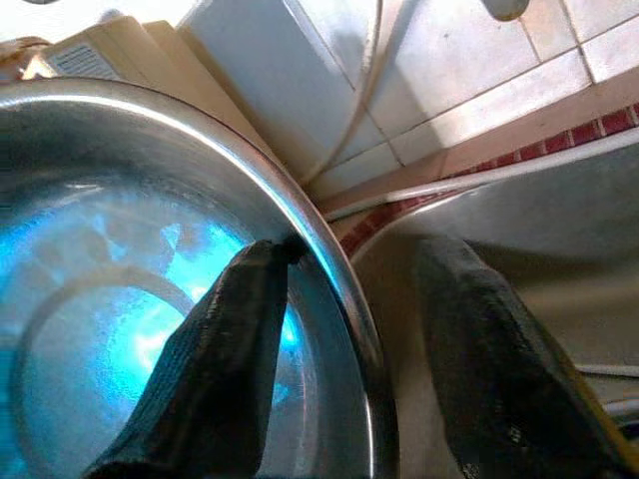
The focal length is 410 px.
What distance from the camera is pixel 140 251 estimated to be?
0.12 m

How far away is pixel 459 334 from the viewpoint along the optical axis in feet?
0.22

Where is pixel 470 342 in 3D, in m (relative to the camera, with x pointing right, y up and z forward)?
(0.025, -0.018, 0.065)

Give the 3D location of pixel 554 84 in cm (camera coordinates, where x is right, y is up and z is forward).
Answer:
(20.3, 13.0, 34.1)

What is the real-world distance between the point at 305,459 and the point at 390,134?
1.217 feet

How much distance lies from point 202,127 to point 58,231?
0.07m

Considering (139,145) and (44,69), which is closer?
(139,145)

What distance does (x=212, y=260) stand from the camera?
0.12m

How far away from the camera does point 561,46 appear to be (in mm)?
324

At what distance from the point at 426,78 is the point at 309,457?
0.36 metres

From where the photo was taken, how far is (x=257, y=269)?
77 millimetres

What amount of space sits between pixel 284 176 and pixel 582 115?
31.7cm

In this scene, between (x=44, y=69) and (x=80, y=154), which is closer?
(x=80, y=154)

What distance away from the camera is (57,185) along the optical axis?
11.8cm

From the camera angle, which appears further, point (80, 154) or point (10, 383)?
point (10, 383)

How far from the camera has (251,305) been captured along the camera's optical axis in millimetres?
70

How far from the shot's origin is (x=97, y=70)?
0.33 meters
